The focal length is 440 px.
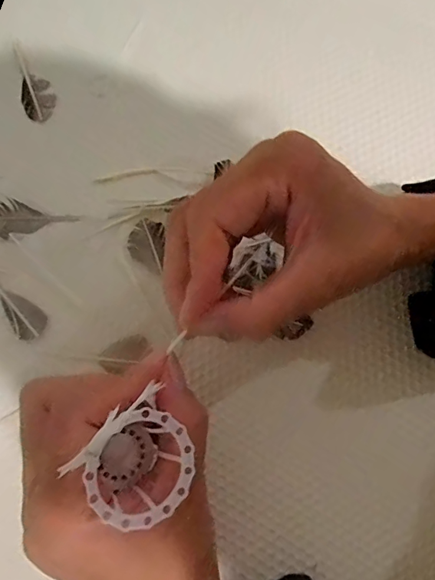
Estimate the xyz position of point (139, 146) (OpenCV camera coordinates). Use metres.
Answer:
(-0.050, -0.093, 0.284)

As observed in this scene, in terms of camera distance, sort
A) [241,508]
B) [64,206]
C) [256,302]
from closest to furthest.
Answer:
[256,302]
[241,508]
[64,206]

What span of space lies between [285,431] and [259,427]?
0.01 meters

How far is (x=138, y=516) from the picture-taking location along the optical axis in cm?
15.5

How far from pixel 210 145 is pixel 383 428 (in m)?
0.20

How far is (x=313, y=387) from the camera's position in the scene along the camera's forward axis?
249 mm

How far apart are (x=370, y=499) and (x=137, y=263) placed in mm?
186

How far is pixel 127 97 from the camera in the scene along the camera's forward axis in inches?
11.47

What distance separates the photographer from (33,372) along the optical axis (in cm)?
25.0

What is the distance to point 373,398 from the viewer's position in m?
0.25

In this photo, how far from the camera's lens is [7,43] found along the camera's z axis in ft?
0.95

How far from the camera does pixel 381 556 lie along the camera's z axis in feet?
0.77

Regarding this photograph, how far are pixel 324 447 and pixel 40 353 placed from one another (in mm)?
168

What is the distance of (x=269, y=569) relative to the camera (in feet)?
0.76

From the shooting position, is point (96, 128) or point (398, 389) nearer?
point (398, 389)

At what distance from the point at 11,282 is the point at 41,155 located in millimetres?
83

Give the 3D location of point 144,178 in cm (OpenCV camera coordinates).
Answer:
(-4.6, -7.0, 27.6)

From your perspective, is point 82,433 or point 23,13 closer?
point 82,433

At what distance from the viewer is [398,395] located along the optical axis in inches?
9.88

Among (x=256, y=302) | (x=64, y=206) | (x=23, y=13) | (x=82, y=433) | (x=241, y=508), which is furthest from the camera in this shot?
(x=23, y=13)

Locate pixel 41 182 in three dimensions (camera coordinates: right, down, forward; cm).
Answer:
(-10.9, -6.7, 27.2)

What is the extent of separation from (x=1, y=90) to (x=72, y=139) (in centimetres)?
5.6

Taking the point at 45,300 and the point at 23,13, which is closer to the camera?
the point at 45,300
